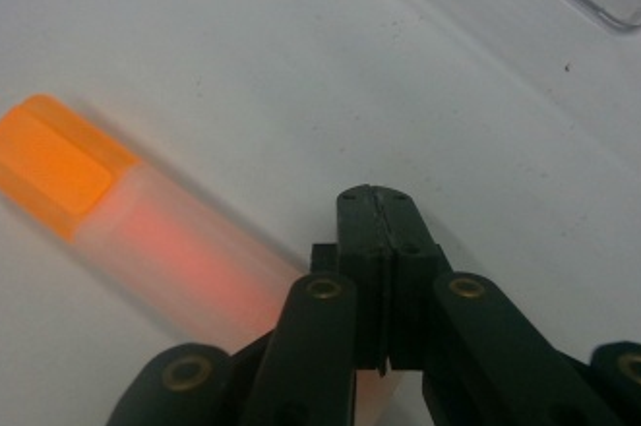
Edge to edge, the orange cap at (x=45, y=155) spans three centimetres.
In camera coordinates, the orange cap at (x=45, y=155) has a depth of ten centimetres.
